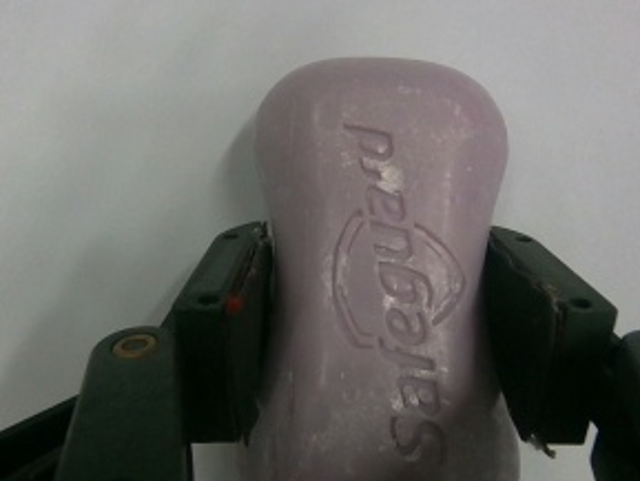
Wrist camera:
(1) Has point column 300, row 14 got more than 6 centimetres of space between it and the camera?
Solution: yes
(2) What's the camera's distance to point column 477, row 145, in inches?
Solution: approximately 3 inches
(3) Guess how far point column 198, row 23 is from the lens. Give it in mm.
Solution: approximately 126 millimetres
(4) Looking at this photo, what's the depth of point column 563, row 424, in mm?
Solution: approximately 75 millimetres
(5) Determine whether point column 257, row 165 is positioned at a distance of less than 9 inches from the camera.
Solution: yes
